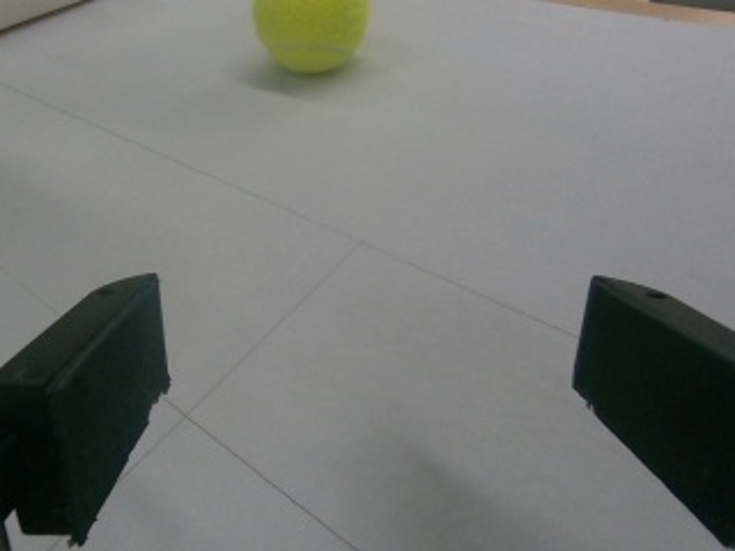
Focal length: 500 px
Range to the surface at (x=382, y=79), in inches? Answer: ~11.8 inches.
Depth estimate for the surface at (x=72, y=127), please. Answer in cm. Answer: ~26.3 centimetres.
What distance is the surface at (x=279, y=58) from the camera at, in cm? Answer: ~28.4 centimetres.
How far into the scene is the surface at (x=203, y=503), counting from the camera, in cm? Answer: ~12.8 centimetres.
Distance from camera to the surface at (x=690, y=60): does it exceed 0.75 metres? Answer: No.
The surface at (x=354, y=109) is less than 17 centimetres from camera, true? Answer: No.
